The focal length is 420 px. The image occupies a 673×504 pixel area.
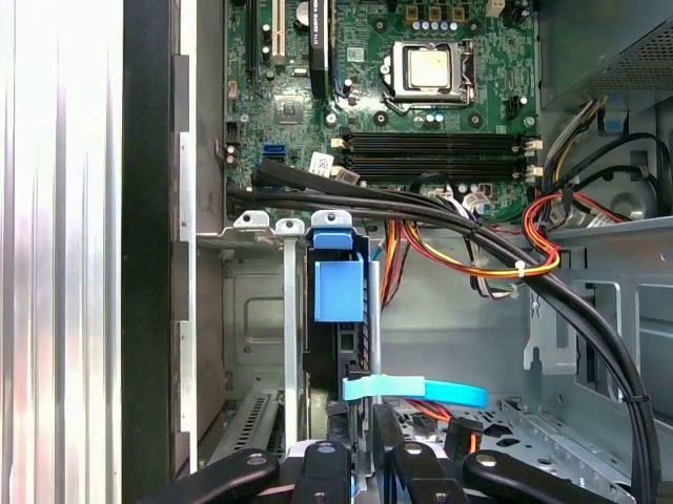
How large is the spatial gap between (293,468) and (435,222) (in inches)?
7.48

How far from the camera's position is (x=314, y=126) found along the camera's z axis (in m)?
0.32

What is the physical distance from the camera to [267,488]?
98 millimetres

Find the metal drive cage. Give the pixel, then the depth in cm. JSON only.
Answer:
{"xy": [291, 336], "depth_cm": 18.1}

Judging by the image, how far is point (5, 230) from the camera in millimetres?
326

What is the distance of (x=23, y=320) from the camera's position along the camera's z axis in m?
0.33

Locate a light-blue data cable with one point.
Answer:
[421, 393]

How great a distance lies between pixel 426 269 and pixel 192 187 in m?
0.22

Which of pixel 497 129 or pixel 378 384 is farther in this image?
pixel 497 129

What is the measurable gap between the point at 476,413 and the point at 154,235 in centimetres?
27.6

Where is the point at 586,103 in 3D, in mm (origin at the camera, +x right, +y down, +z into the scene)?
(194, -120, 321)

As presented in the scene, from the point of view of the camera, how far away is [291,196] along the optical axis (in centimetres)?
25.5

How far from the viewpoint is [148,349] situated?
0.519 ft

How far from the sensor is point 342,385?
0.18m

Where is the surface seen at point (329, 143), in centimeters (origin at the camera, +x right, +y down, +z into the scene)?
(-0.6, -8.8, 32.0)

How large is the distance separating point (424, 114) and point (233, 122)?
0.15 meters

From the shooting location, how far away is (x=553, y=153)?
1.046 ft

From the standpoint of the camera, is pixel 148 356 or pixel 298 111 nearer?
pixel 148 356

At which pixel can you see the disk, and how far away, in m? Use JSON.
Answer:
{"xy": [339, 290], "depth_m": 0.178}

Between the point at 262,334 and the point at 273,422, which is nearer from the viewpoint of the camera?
the point at 273,422
